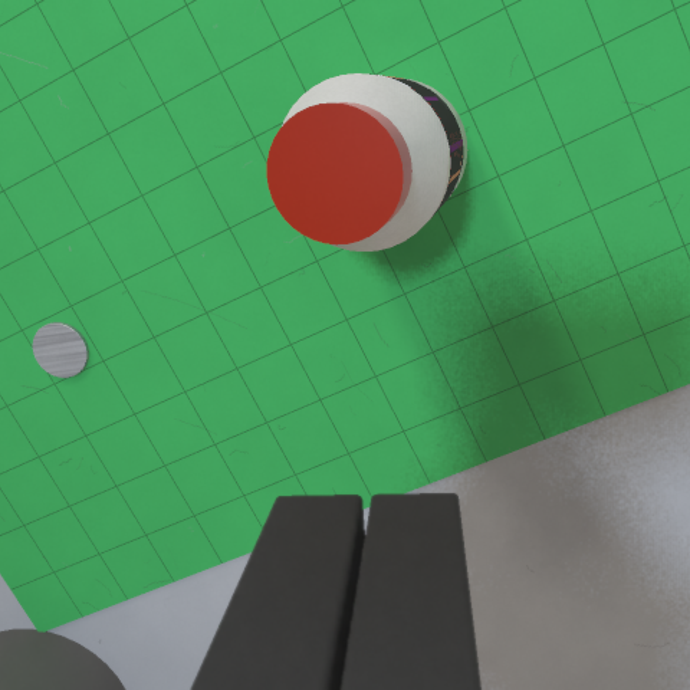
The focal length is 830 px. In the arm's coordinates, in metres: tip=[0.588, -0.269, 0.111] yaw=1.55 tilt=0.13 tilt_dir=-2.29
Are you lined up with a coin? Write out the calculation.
Coin: at (61, 350)
Where the gripper would land: (479, 263)
Offset right in the image ≈ -0.148 m
Offset up in the image ≈ -0.030 m
Image right, in the arm's axes = (cos(yaw), sin(yaw)) = (cos(1.55), sin(1.55)) = (0.021, 1.000)
Image up, in the arm's axes = (-sin(yaw), cos(yaw)) = (-1.000, 0.021)
Move = offset right × image right + offset up × image up = -0.148 × (0.021, 1.000) + (-0.030) × (-1.000, 0.021) = (0.027, -0.149) m
Goal = tip + move = (0.588, -0.269) + (0.027, -0.149) = (0.615, -0.418) m
Length of the move = √(0.027² + (-0.149)²) = 0.151 m
Lined up (within 0.02 m)? 0.151 ≥ 0.02, so no
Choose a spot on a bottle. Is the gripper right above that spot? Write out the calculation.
Bottle: at (365, 160)
Where the gripper would land: (479, 263)
Offset right in the image ≈ -0.018 m
Offset up in the image ≈ 0.040 m
Image right, in the arm's axes = (cos(yaw), sin(yaw)) = (cos(1.55), sin(1.55)) = (0.021, 1.000)
Image up, in the arm's axes = (-sin(yaw), cos(yaw)) = (-1.000, 0.021)
Move = offset right × image right + offset up × image up = -0.018 × (0.021, 1.000) + 0.040 × (-1.000, 0.021) = (-0.040, -0.017) m
Goal = tip + move = (0.588, -0.269) + (-0.040, -0.017) = (0.548, -0.286) m
Length of the move = √((-0.040)² + (-0.017)²) = 0.043 m
Lined up (within 0.02 m)? 0.043 ≥ 0.02, so no
